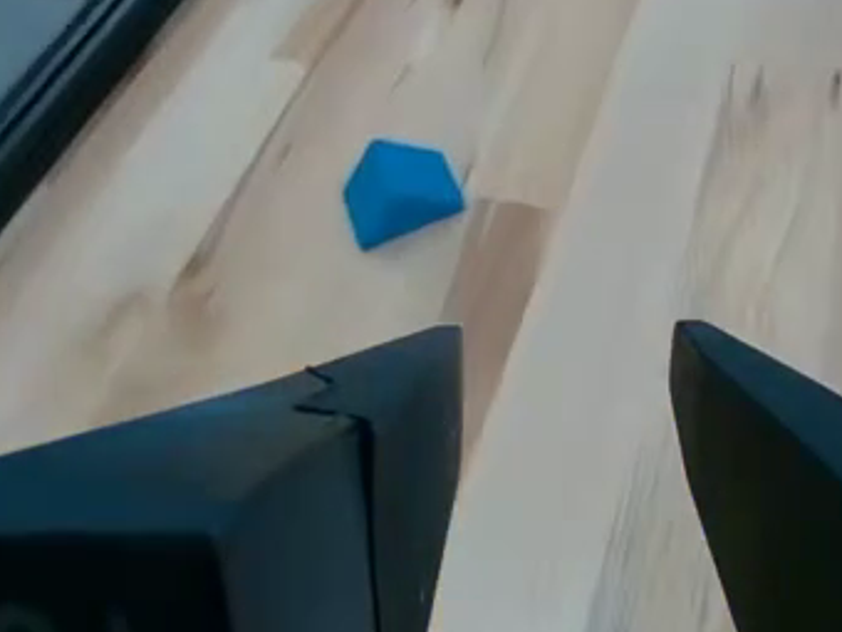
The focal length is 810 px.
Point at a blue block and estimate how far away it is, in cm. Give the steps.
Position in the image: (402, 189)
Endpoints: (347, 204), (446, 164)
Span in the image = sqrt((446 - 347)**2 + (204 - 164)**2) = 107 px
Physical span ~ 3.9 cm
Depth = focal length * physical span / span in the image = 810 * 3.9 / 107 = 29.5 cm
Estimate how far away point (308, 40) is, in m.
0.37
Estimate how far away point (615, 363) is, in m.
0.24
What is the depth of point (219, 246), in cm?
30.4
